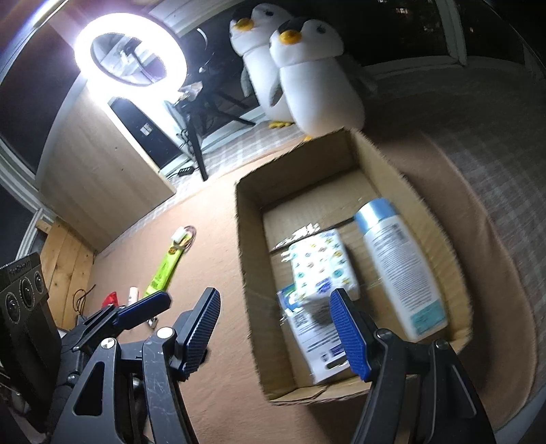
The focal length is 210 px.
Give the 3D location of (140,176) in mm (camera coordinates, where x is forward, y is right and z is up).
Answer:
(452, -345, 157)

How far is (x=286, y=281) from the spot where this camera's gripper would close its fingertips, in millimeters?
109

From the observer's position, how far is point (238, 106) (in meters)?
0.518

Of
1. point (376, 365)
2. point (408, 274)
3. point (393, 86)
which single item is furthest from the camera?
point (393, 86)

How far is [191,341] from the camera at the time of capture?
0.072m

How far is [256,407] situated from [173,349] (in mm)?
183

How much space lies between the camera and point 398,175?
0.164 metres

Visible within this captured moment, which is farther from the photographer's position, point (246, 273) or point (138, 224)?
point (138, 224)

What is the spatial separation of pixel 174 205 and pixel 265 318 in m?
0.389

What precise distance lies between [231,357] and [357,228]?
21.2 cm

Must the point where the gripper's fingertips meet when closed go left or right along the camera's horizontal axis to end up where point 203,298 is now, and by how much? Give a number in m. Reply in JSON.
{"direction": "left", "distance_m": 0.037}

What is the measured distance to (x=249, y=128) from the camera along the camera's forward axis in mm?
485

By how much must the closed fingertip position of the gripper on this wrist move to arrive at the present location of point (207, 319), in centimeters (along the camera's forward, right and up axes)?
(-3.5, -3.3, -0.4)

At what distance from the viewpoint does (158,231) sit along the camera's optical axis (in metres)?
0.450

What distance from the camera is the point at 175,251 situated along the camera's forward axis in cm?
35.7

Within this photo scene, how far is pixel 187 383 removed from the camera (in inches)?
8.98

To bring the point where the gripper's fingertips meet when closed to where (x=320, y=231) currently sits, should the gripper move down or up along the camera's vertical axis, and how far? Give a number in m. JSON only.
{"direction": "up", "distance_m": 0.044}

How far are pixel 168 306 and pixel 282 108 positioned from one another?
381 mm

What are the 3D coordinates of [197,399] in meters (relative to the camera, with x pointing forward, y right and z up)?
(0.210, -0.103, -0.219)

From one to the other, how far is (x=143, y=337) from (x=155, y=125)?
0.532 meters

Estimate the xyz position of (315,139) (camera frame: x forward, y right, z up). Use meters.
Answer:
(0.236, 0.051, 0.120)

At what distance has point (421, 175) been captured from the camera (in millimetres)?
213

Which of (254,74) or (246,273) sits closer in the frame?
(246,273)

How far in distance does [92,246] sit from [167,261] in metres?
0.651

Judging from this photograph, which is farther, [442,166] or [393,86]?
[393,86]

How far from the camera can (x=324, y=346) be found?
0.167 m

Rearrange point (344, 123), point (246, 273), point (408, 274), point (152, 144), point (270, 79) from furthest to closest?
1. point (152, 144)
2. point (270, 79)
3. point (344, 123)
4. point (246, 273)
5. point (408, 274)
